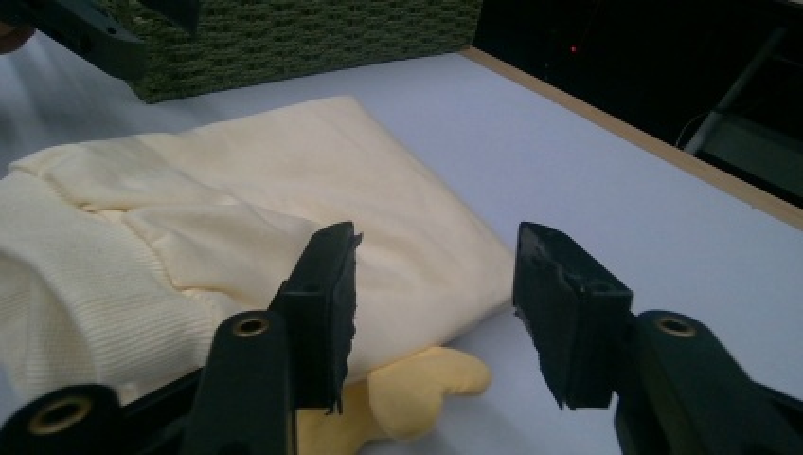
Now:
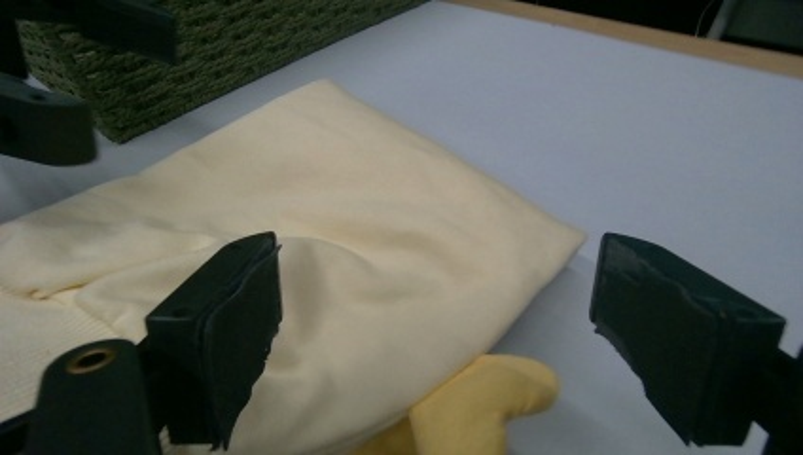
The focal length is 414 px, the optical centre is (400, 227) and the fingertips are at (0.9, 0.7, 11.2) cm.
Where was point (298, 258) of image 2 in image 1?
[300, 234]
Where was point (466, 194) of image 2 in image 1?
[450, 219]
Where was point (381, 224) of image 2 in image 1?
[376, 226]
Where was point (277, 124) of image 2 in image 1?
[304, 122]
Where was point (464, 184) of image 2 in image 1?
[450, 211]
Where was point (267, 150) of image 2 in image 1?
[291, 142]
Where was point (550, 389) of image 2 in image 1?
[482, 379]
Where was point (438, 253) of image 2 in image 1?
[417, 260]
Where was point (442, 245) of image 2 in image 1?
[422, 254]
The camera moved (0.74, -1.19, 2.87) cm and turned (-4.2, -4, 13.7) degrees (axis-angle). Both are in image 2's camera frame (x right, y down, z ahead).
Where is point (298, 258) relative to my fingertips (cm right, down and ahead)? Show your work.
In image 1: (300, 234)
Lens distortion: small
Corrected for the turn = (300, 234) rotated by (4.2, 4, -13.7) degrees = (331, 224)
Disparity in y = 224 - 258 = -34 px
Pixels from centre = 224 - 227 = -3 px
Depth = (focal length × move down - pixels from centre × move ahead) / disparity = (414 × (-1.19) - (-3) × 2.87) / (-34) = (-492.66 - (-8.61)) / (-34) = -484.05 / (-34) = 14.2 cm
Right of the camera = (x - centre x) × depth / focal length = (298 - 400) × 14.2 / 414 = -3.5 cm
Down from the camera = (y - centre y) × depth / focal length = (258 - 227) × 14.2 / 414 = 1.1 cm
From the fingertips = (right, down, depth) - fingertips = (-3.5, 1.1, 14.2) - (0.9, 0.7, 11.2) = (-4.4, 0.4, 3.0) cm
Would the fingertips close on that exact spot? no
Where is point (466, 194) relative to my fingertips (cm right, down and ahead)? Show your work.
In image 1: (450, 219)
Lens distortion: small
Corrected for the turn = (450, 219) rotated by (4.2, 4, -13.7) degrees = (473, 173)
Disparity in y = 173 - 194 = -21 px
Pixels from centre = 173 - 227 = -54 px
Depth = (focal length × move down - pixels from centre × move ahead) / disparity = (414 × (-1.19) - (-54) × 2.87) / (-21) = (-492.66 - (-154.98)) / (-21) = -337.68 / (-21) = 16.1 cm
Right of the camera = (x - centre x) × depth / focal length = (466 - 400) × 16.1 / 414 = 2.6 cm
Down from the camera = (y - centre y) × depth / focal length = (194 - 227) × 16.1 / 414 = -1.3 cm
From the fingertips = (right, down, depth) - fingertips = (2.6, -1.3, 16.1) - (0.9, 0.7, 11.2) = (1.7, -2.0, 4.9) cm
Would the fingertips close on that exact spot? no
